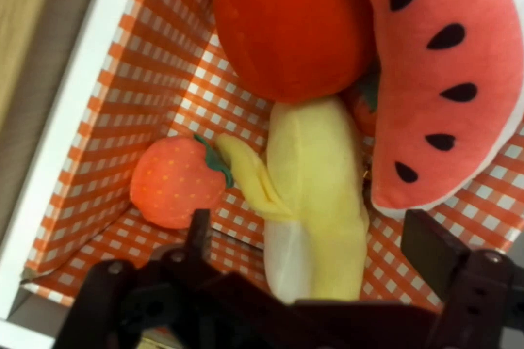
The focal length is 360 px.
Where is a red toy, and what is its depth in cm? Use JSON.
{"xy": [295, 45], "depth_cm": 15.3}
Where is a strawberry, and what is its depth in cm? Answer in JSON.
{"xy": [176, 184], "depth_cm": 18.8}
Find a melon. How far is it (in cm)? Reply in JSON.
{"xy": [453, 101], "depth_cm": 13.5}
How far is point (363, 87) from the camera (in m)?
0.192
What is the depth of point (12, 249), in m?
0.144
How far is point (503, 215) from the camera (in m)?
0.158
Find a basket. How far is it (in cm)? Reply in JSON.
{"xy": [108, 131], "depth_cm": 14.4}
